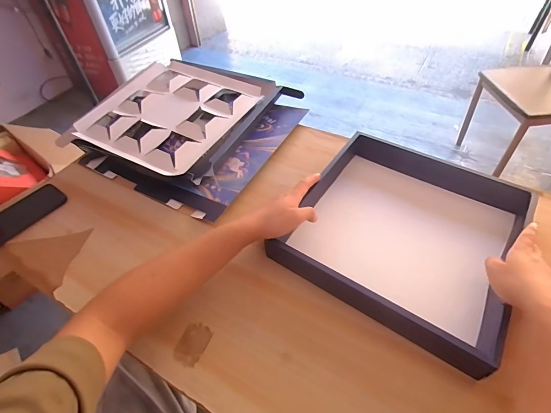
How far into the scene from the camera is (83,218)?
681 millimetres

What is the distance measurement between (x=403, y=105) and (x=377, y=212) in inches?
71.96

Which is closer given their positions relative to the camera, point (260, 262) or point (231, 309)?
point (231, 309)

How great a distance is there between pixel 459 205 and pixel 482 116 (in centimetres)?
165.4

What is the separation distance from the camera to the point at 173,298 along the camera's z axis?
477mm

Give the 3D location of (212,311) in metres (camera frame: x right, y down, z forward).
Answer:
(-0.099, 0.162, 0.520)

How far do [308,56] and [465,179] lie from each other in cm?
225.2

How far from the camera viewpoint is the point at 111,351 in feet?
1.352

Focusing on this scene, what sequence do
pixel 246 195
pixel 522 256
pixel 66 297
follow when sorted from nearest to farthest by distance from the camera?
1. pixel 522 256
2. pixel 66 297
3. pixel 246 195

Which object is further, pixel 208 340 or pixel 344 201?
pixel 344 201

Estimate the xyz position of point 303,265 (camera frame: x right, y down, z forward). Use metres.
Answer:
(0.047, 0.102, 0.577)

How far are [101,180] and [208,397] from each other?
1.682 ft

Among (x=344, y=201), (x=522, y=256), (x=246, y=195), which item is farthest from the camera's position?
(x=344, y=201)

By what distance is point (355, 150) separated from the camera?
2.294ft

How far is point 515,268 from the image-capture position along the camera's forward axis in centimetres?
43.3

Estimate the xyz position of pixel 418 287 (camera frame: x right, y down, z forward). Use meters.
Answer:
(0.303, 0.172, 0.720)

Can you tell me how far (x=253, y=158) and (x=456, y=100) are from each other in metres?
2.194

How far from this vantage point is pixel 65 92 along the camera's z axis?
2232 millimetres

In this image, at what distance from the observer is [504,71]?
69.74 inches

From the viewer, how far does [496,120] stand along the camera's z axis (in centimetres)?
194.8

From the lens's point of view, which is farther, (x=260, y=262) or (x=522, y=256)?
(x=260, y=262)

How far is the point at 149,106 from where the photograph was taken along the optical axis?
787 millimetres

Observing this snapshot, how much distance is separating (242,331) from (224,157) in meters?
0.370
